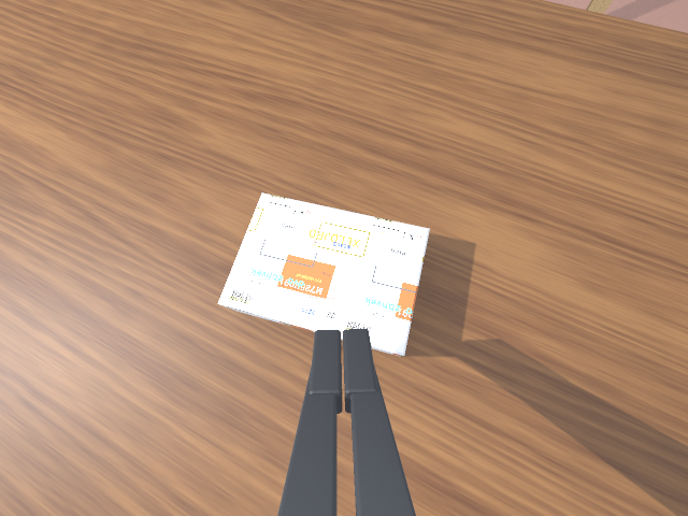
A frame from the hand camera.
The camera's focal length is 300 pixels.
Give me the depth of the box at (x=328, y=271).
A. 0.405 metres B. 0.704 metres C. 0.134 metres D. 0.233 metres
C.

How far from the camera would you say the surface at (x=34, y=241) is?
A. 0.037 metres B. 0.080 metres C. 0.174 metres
C.

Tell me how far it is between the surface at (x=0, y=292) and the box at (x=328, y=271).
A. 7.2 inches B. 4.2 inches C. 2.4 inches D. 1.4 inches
A.

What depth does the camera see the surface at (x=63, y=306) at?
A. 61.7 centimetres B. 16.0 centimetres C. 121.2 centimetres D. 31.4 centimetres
B.

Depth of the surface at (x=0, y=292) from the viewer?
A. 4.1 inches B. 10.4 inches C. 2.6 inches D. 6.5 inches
D.

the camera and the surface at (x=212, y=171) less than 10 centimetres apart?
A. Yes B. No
B.

